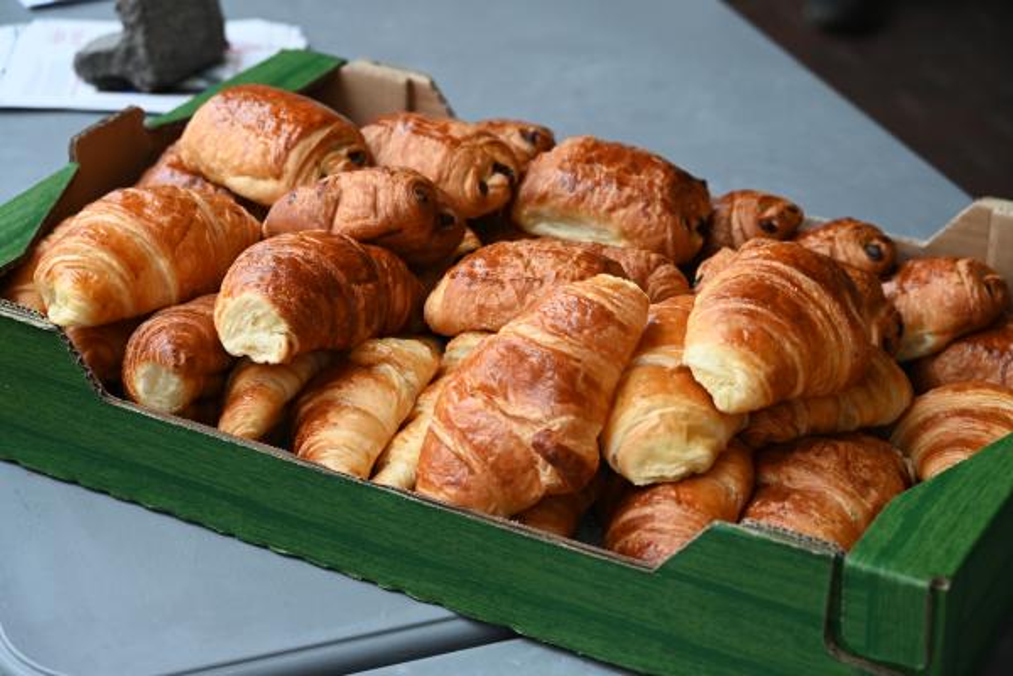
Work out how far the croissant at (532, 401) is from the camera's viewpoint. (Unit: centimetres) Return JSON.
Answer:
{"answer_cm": 100.4}
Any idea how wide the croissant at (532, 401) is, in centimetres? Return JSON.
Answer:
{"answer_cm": 7.4}
